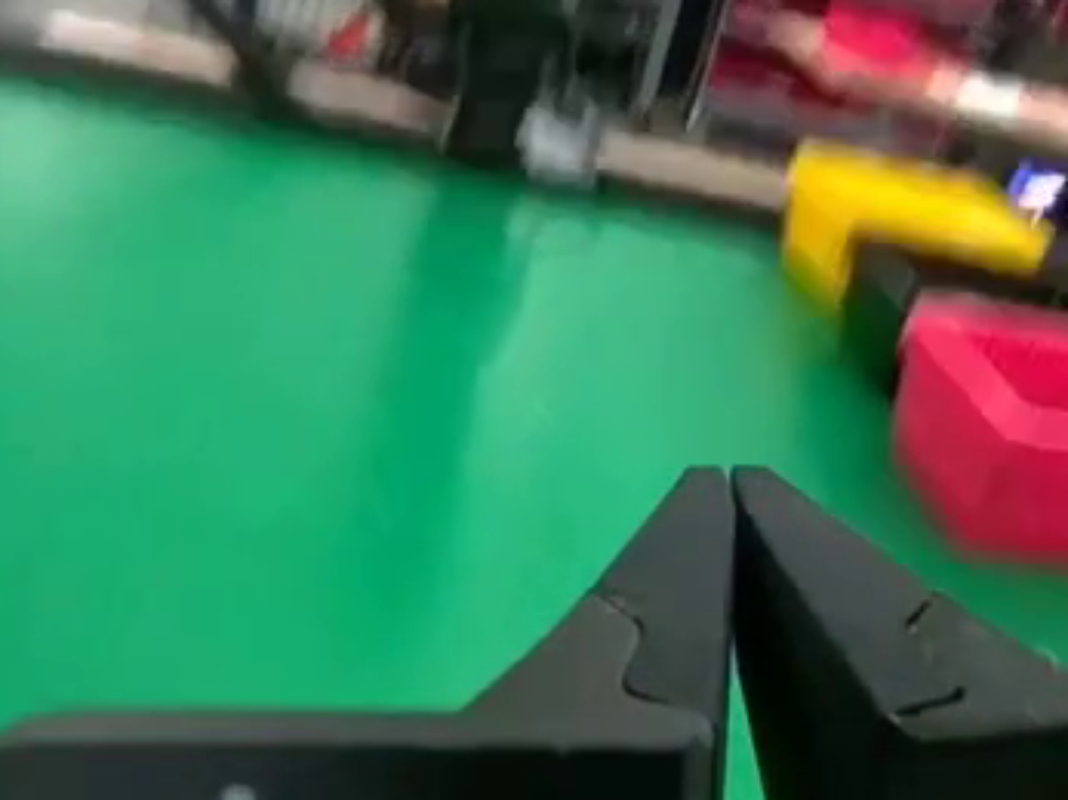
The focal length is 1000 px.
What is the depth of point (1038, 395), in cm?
49.9
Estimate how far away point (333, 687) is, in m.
0.270
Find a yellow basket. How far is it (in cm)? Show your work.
Pixel: (875, 180)
Edges: (786, 216), (1036, 269)
Size in the image = √((1036 - 786)² + (269 - 216)²) = 256 px
Real size ≈ 16.2 cm
Depth = focal length · real size / size in the image = 1000 · 16.2 / 256 = 63.3 cm
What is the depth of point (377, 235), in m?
0.561
